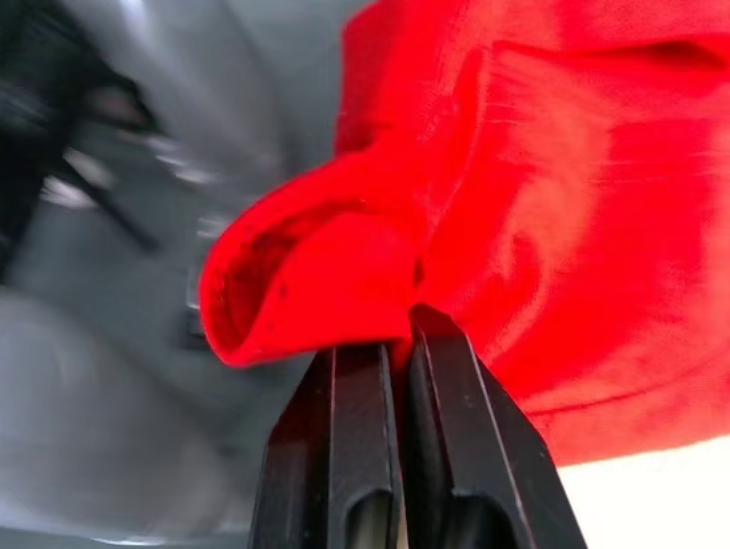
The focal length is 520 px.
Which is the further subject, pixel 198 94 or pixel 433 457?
pixel 198 94

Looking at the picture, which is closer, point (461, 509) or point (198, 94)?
point (461, 509)

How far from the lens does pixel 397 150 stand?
7.9cm

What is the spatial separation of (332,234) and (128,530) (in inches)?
11.66

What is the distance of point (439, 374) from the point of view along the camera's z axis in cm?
6.9

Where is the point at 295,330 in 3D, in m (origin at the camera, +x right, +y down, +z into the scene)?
(-0.009, 0.008, 0.071)

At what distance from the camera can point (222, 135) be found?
0.373 meters

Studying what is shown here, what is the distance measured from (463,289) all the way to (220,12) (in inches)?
12.31

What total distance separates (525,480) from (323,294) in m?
0.034

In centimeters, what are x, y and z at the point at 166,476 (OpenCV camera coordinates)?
(-11.7, 11.8, 30.1)

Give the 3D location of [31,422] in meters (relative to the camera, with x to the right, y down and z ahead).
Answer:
(-0.144, 0.064, 0.219)

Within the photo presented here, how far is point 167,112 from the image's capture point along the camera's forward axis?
1.103 feet

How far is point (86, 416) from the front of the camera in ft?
0.801

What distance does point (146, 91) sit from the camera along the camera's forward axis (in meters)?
0.317

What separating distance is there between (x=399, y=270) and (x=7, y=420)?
0.213 meters

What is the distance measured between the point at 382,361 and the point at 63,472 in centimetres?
23.3

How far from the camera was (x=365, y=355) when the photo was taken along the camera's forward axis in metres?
0.070

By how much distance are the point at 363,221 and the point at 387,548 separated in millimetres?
42

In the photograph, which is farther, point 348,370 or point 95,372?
point 95,372

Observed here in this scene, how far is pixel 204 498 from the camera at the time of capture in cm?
34.9

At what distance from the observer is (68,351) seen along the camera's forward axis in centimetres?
24.2
